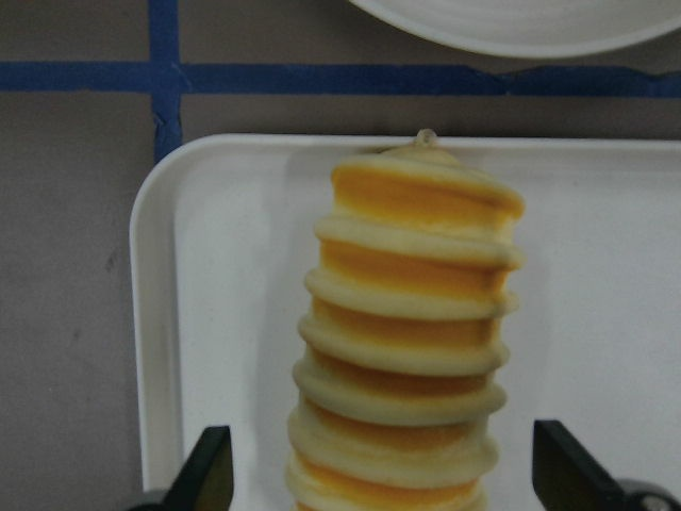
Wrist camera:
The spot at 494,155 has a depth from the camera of 16.1 cm.
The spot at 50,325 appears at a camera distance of 18.2 cm.
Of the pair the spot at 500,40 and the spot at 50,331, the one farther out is the spot at 50,331.
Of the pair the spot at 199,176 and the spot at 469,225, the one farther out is the spot at 199,176.
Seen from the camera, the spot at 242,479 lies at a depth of 18.8 cm.
